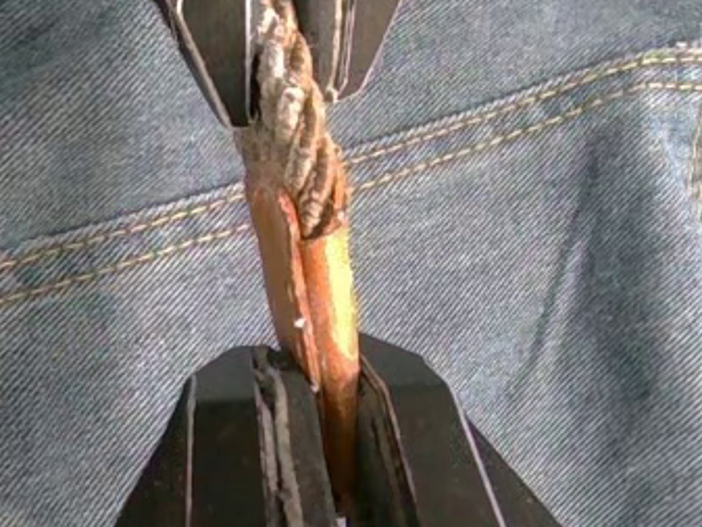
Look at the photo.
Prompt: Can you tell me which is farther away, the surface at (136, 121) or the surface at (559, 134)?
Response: the surface at (559, 134)

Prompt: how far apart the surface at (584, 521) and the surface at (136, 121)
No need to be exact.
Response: approximately 13 centimeters

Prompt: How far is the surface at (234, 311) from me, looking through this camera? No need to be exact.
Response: approximately 16 centimeters

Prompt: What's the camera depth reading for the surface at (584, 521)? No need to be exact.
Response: approximately 18 centimeters

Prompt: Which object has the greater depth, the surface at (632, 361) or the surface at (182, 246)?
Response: the surface at (632, 361)

